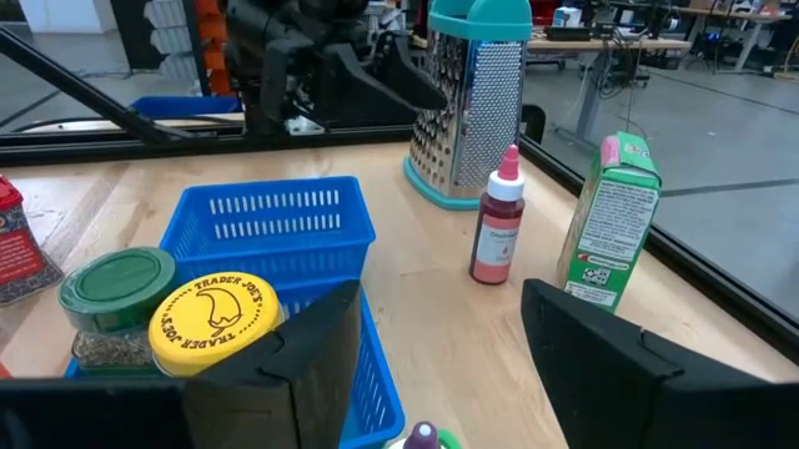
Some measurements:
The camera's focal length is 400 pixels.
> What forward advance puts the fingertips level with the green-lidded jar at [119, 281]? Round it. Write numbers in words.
Six centimetres
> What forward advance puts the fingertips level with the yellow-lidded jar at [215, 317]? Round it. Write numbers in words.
Four centimetres
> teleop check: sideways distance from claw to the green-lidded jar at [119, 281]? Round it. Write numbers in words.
Left thirteen centimetres
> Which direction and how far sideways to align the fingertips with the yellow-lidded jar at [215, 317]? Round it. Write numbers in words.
Left eight centimetres
